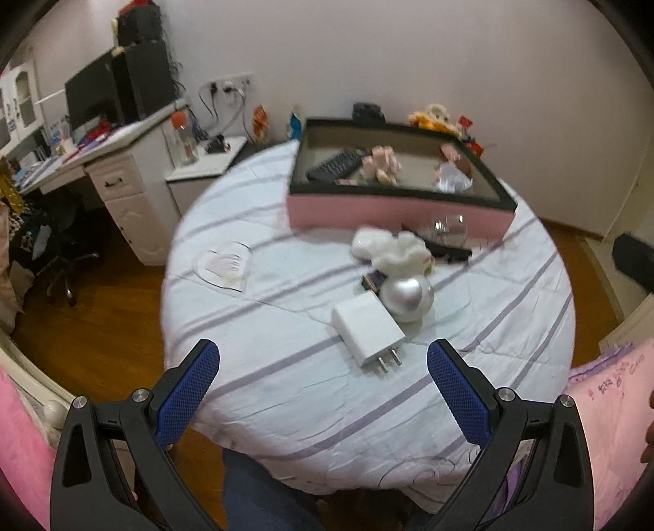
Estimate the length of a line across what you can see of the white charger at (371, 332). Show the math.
Physical size ~ 4.0 cm
Opposite edges: (348, 347), (393, 319)
Size in the image = sqrt((393 - 348)**2 + (347 - 319)**2) = 53 px
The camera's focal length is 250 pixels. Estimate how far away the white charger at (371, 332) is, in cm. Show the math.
Depth = focal length * physical size / size in the image = 250 * 4.0 / 53 = 18.9 cm
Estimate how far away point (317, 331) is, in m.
0.199
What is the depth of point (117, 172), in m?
0.696
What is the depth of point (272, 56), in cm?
83.0
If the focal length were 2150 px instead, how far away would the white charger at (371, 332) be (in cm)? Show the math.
Depth = focal length * physical size / size in the image = 2150 * 4.0 / 53 = 162.3 cm
